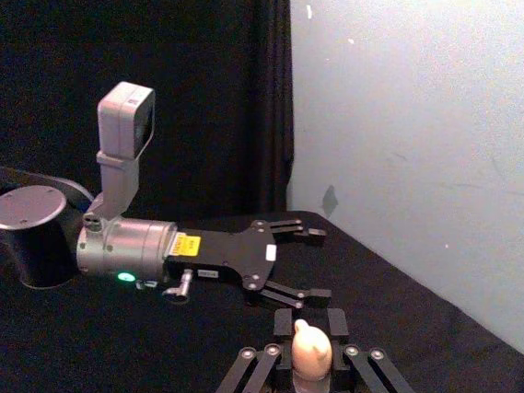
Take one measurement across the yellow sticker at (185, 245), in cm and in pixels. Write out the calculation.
Actual size ≈ 2.4 cm
Edges: (174, 243), (199, 248)
Size in pixels = √((199 − 174)² + (248 − 243)²) = 25 px
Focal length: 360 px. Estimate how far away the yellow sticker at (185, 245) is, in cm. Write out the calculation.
Distance from the camera = focal length × actual size ÷ size in pixels = 360 × 2.4 ÷ 25 = 34.6 cm
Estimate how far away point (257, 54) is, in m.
0.913
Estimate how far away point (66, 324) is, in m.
0.450
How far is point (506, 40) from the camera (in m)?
0.402
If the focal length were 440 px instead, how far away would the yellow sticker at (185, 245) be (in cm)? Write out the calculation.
Distance from the camera = focal length × actual size ÷ size in pixels = 440 × 2.4 ÷ 25 = 42.2 cm
